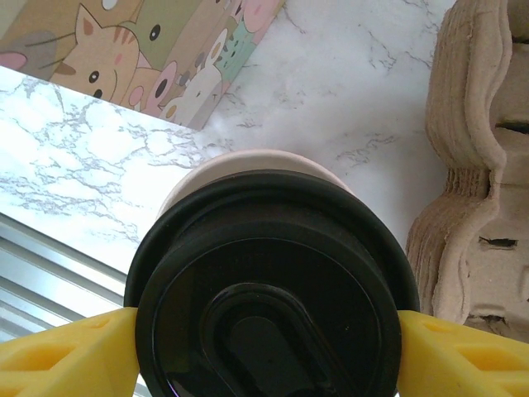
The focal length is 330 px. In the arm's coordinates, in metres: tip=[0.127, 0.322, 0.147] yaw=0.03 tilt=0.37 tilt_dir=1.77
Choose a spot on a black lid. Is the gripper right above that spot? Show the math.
Black lid: at (269, 280)
Spot straight below the gripper: (265, 324)
Offset right in the picture ≈ 0.001 m
Offset up in the picture ≈ 0.016 m
Picture right, in the arm's axes = (cos(yaw), sin(yaw)) = (cos(0.03), sin(0.03)) = (1.000, 0.030)
Picture up, in the arm's axes = (-sin(yaw), cos(yaw)) = (-0.030, 1.000)
Move = offset right × picture right + offset up × picture up = 0.001 × (1.000, 0.030) + 0.016 × (-0.030, 1.000) = (0.001, 0.016) m
Goal = tip + move = (0.127, 0.322) + (0.001, 0.016) = (0.128, 0.338) m
Distance to move = √(0.001² + 0.016²) = 0.016 m
Lined up (within 0.02 m)? 0.016 < 0.02, so yes
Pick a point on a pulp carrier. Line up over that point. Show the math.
Pulp carrier: at (475, 165)
Spot straight below the gripper: (265, 324)
Offset right in the picture ≈ 0.094 m
Offset up in the picture ≈ 0.046 m
Picture right, in the arm's axes = (cos(yaw), sin(yaw)) = (cos(0.03), sin(0.03)) = (1.000, 0.030)
Picture up, in the arm's axes = (-sin(yaw), cos(yaw)) = (-0.030, 1.000)
Move = offset right × picture right + offset up × picture up = 0.094 × (1.000, 0.030) + 0.046 × (-0.030, 1.000) = (0.093, 0.049) m
Goal = tip + move = (0.127, 0.322) + (0.093, 0.049) = (0.220, 0.371) m
Distance to move = √(0.093² + 0.049²) = 0.105 m
Lined up to begin with (within 0.02 m)? 0.105 ≥ 0.02, so no
